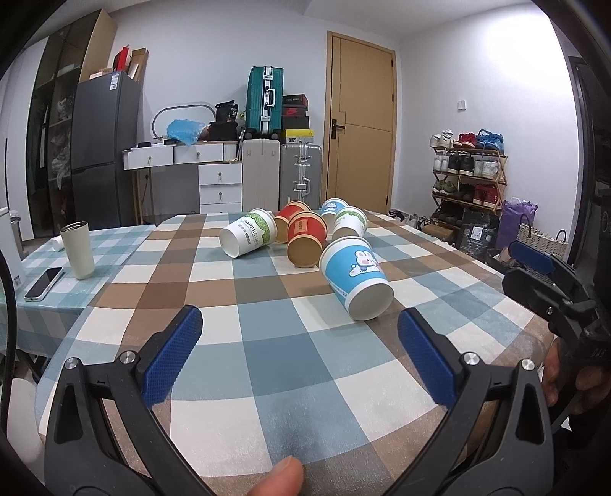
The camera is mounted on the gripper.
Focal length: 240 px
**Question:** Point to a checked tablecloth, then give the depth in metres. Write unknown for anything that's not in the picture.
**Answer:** <267, 362>, 0.21 m

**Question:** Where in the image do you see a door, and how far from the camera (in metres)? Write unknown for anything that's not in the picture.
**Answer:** <361, 118>, 3.02 m

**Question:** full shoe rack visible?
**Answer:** Yes.

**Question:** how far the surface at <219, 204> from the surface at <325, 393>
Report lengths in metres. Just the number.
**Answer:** 2.08

